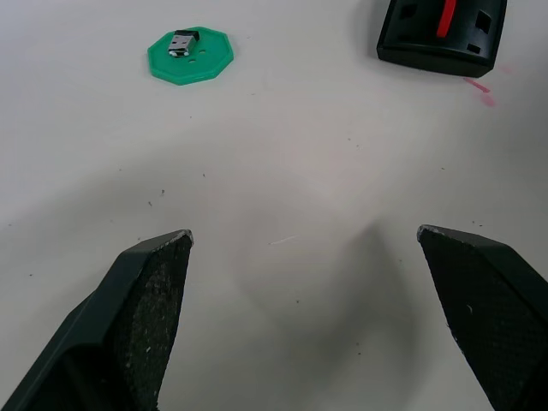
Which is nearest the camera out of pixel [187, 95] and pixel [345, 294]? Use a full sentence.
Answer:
In the depth comparison of pixel [187, 95] and pixel [345, 294], the closer one is pixel [345, 294].
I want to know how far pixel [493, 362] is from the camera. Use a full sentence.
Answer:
Pixel [493, 362] is at a depth of 0.069 metres.
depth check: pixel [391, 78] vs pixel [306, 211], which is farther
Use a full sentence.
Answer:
Comparing pixel [391, 78] with pixel [306, 211], the object at greater depth is pixel [391, 78].
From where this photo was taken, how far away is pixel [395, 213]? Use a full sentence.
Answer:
Pixel [395, 213] sits 0.132 metres from the camera.
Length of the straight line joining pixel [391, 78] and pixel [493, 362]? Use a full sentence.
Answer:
In the real scene, pixel [391, 78] and pixel [493, 362] are separated by 0.151 metres, point to point.
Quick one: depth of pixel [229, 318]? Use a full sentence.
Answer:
The estimated depth of pixel [229, 318] from the camera is 0.111 metres.
